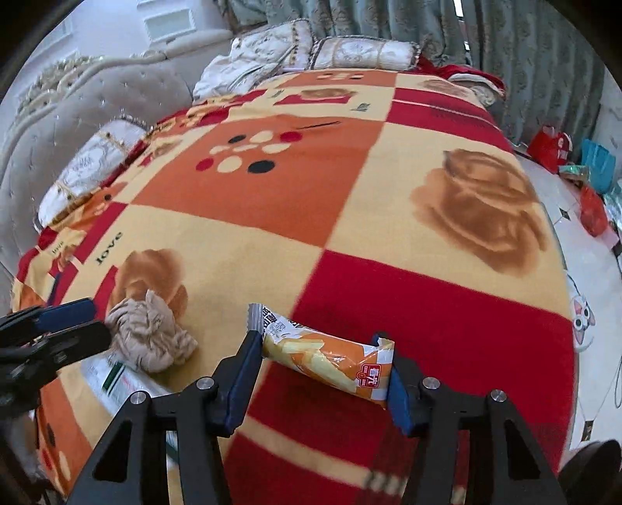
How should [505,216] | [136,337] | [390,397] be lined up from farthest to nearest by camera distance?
[505,216], [136,337], [390,397]

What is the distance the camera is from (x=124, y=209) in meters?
0.28

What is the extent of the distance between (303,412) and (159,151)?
90.6 centimetres

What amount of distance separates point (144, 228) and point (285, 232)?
7.55 inches

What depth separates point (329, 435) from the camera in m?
0.11

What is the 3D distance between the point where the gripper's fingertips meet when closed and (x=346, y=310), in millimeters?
31

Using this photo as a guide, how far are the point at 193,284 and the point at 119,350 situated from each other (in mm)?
81

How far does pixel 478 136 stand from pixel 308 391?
399 millimetres

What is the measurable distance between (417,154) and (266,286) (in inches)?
8.83

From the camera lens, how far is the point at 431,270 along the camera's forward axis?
0.15m

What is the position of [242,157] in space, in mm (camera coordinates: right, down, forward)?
(-92, -155, 277)

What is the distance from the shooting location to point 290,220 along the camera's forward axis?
19.7 cm

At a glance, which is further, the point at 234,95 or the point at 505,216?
the point at 234,95

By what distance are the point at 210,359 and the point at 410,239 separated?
0.541ft

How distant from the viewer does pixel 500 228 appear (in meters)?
0.16

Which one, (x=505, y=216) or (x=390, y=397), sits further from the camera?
(x=505, y=216)

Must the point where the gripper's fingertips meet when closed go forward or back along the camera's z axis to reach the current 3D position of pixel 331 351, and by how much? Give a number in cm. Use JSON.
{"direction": "back", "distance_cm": 3.5}

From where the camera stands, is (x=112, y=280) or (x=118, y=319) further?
(x=112, y=280)

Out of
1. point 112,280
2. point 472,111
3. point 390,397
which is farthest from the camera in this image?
point 472,111

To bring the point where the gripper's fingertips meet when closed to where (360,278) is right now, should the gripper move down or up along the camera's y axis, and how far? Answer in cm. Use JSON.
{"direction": "up", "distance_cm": 3.5}

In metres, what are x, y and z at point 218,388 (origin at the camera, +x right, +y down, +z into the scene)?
(-0.033, 0.040, 0.074)

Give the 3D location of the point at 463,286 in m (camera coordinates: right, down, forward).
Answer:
(0.104, 0.007, 0.142)

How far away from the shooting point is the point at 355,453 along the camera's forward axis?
0.10 m

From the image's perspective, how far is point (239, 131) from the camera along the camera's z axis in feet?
1.12

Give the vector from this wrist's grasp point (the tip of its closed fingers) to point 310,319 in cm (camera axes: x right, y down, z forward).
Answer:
(-0.3, -1.0, 1.7)

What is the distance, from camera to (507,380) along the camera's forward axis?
10.2 centimetres

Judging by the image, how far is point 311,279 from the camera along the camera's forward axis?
163 mm
